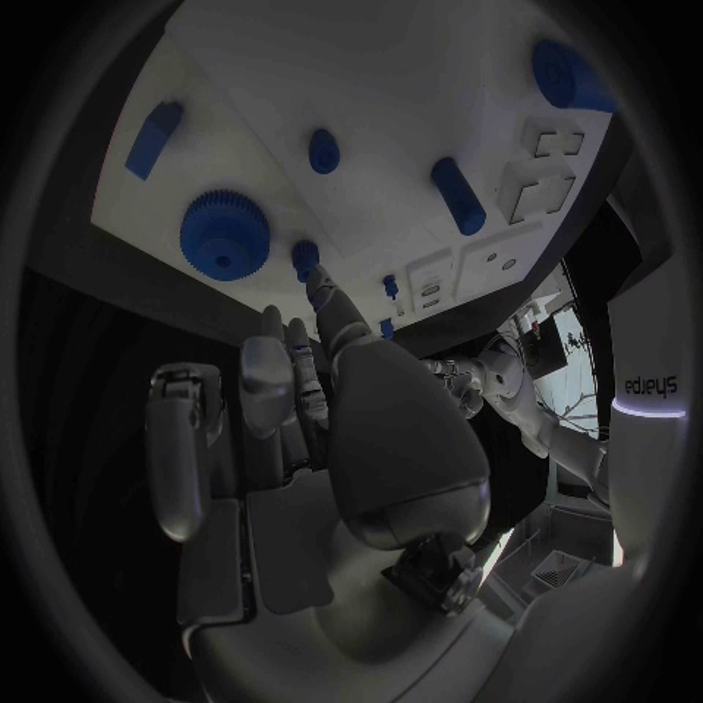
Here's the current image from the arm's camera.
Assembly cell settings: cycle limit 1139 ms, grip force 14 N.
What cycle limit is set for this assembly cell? The cycle limit is set to 1139 ms.
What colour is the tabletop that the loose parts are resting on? White or light grey
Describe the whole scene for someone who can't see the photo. A dim fisheye view shows a grey robotic hand reaching toward a pale work surface. Blue parts, including toothed wheels and cylinders, are spread over the surface beside some pale fixtures. Another robotic hand and arm can be seen to the right, near a body panel with lettering and a glowing strip.
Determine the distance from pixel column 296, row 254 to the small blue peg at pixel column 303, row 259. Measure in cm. 0.8 cm.
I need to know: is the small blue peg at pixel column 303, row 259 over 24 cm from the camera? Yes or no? No.
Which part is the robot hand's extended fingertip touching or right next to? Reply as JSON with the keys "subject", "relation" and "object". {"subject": "robot fingertip", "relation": "next to", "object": "small blue gear"}
